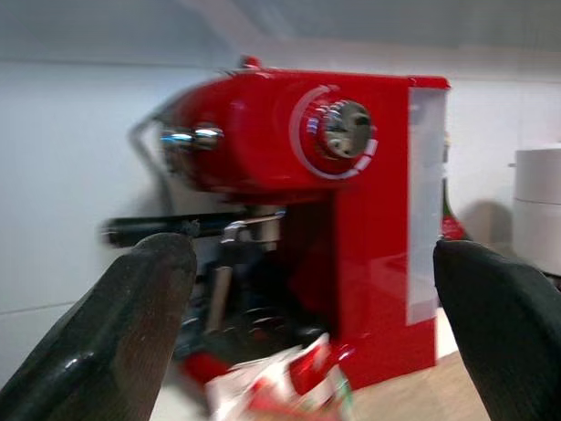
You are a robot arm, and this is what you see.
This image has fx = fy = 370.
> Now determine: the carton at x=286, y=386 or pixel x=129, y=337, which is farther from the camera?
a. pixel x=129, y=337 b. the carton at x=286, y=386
b
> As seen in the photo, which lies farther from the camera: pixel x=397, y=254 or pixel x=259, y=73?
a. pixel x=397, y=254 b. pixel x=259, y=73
a
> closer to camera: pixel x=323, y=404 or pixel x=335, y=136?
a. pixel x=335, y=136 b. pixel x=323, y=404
b
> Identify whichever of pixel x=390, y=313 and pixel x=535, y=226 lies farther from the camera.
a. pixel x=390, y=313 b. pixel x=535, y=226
b
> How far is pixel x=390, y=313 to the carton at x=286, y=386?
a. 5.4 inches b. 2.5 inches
a
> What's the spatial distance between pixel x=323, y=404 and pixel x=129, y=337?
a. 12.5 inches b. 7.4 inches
b
